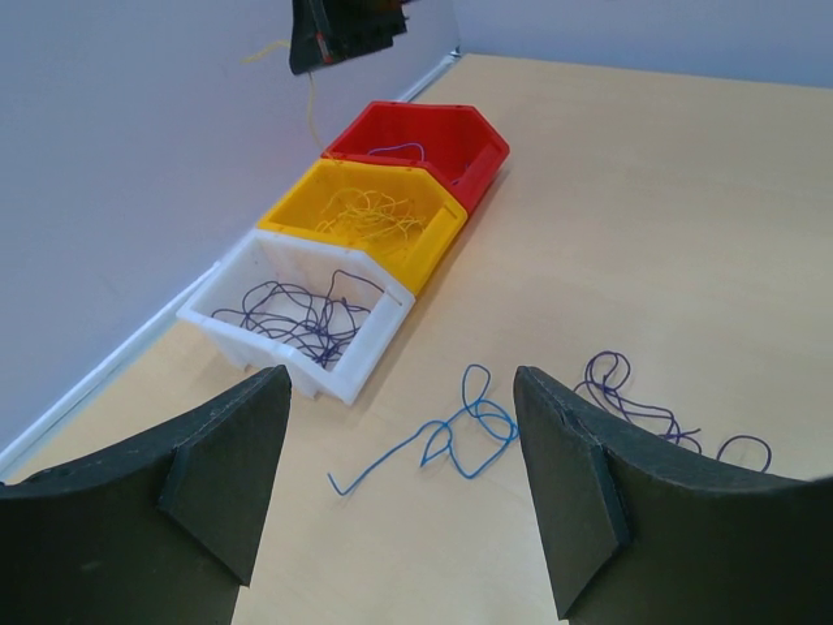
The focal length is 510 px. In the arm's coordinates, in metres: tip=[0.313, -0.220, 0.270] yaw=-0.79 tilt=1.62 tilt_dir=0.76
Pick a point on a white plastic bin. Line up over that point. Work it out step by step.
White plastic bin: at (264, 257)
Where the gripper would land: (504, 598)
Gap right in the picture ~ -0.202 m
Gap up in the picture ~ 0.315 m
Picture right, in the arm's axes = (cos(yaw), sin(yaw)) = (cos(-0.79), sin(-0.79)) = (0.704, -0.710)
Picture up, in the arm's axes = (-sin(yaw), cos(yaw)) = (0.710, 0.704)
Move = gap right * picture right + gap up * picture up = -0.202 * (0.704, -0.710) + 0.315 * (0.710, 0.704) = (0.081, 0.365) m
Target = tip + move = (0.313, -0.220) + (0.081, 0.365) = (0.394, 0.145) m
Distance to move = sqrt(0.081**2 + 0.365**2) = 0.374 m
Lined up to begin with (within 0.02 m)? 0.374 >= 0.02, so no
